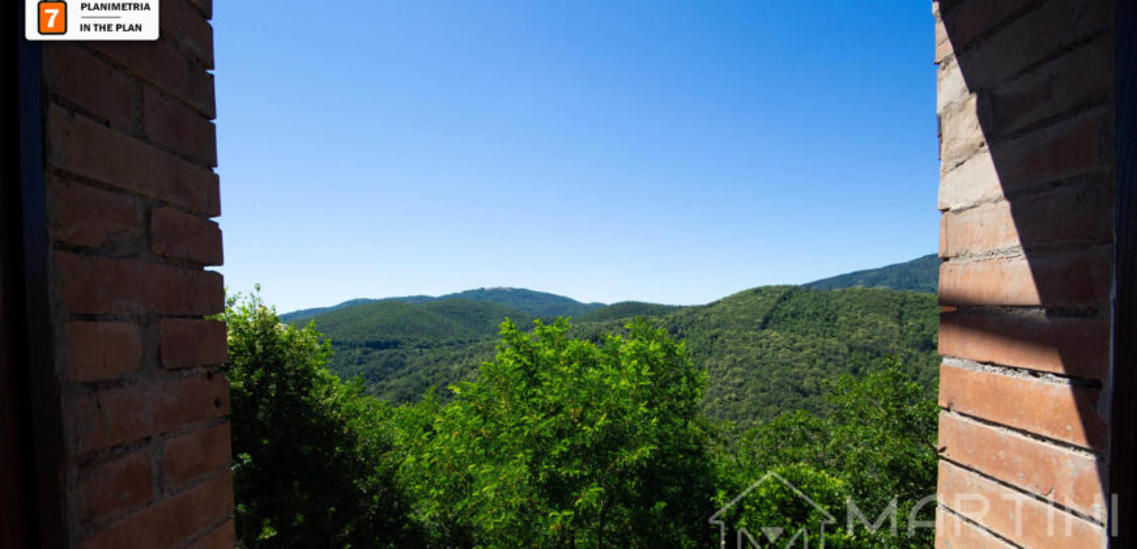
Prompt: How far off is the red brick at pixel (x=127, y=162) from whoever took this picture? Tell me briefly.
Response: Seen from the camera, the red brick at pixel (x=127, y=162) lies at a depth of 52.6cm.

